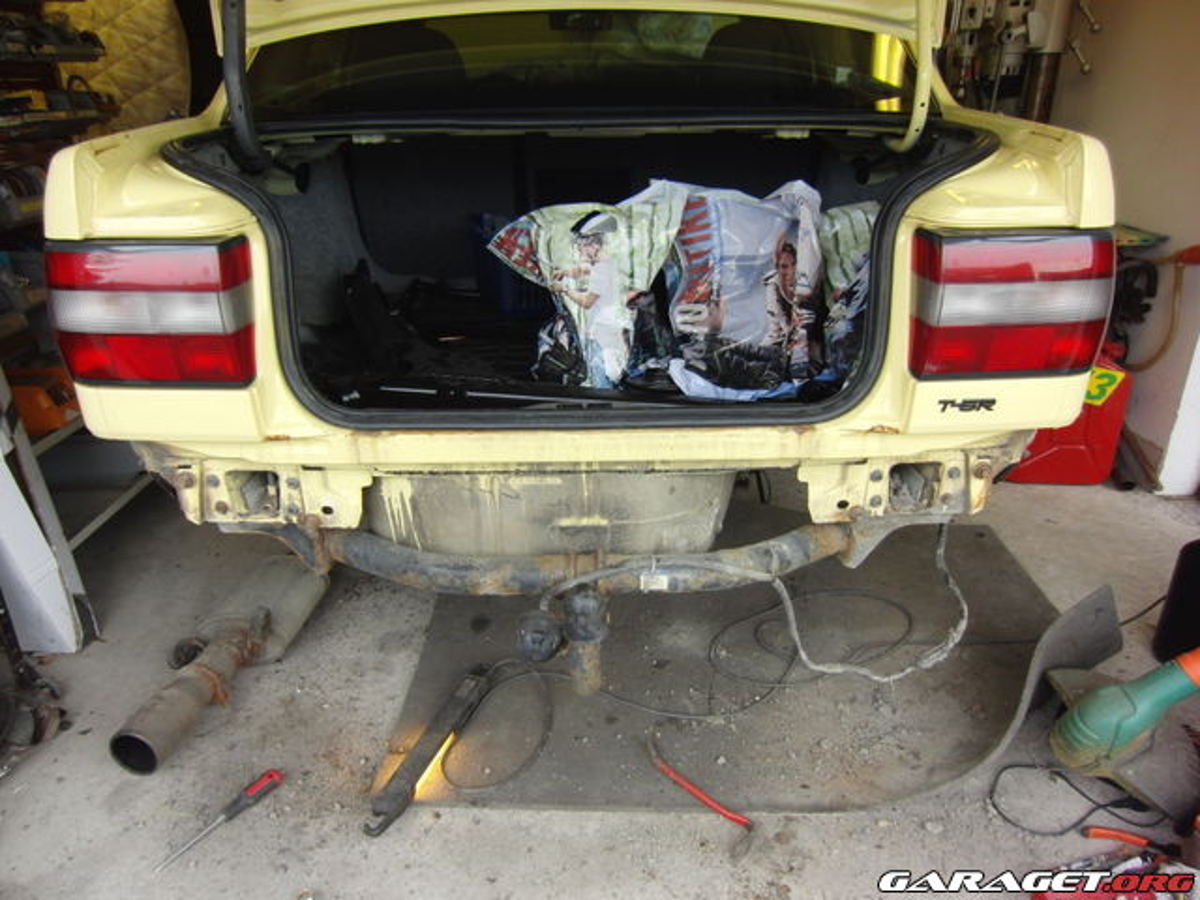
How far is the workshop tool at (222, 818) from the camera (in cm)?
135.5
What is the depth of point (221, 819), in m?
1.341
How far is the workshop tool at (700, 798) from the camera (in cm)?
141.9
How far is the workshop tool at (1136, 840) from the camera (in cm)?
130.4
